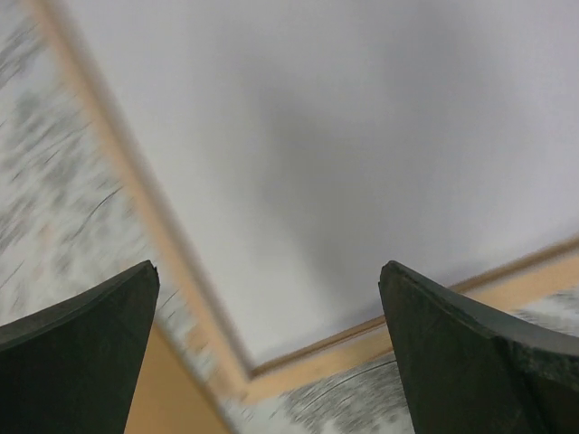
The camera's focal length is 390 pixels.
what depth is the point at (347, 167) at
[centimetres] Somewhere near 25.1 cm.
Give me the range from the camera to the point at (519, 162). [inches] I'd say 8.7 in.
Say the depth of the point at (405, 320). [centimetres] Approximately 12.3 cm.
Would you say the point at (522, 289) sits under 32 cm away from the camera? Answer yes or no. yes
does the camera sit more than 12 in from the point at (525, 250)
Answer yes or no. no
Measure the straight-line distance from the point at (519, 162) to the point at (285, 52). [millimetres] It comes to 154 mm.
